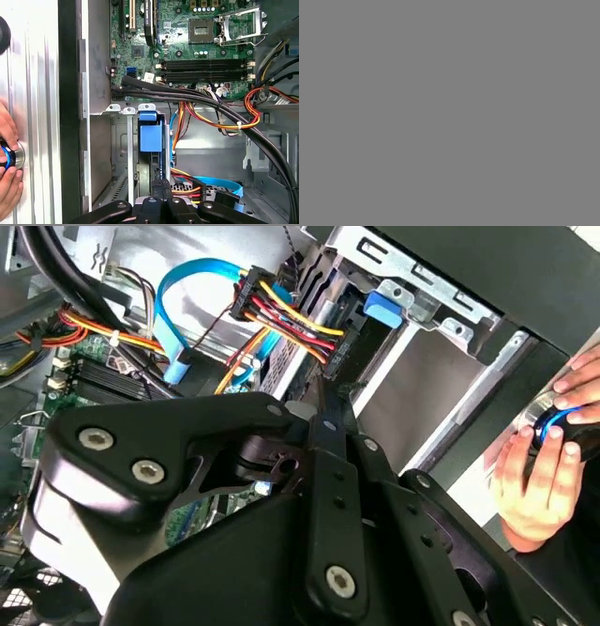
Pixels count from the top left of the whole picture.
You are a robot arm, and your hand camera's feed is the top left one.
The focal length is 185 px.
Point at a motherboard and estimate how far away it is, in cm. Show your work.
Location: (196, 42)
Opposite edges: (110, 49), (253, 49)
Size in pixels = 253 - 110 = 143 px
Real size ≈ 24.4 cm
Distance from the camera = focal length × real size / size in pixels = 185 × 24.4 / 143 = 31.6 cm
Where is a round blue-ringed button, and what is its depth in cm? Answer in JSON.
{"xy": [11, 156], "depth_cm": 34.2}
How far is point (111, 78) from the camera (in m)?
0.327
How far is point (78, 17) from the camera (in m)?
0.174
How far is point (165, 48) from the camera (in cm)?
31.8
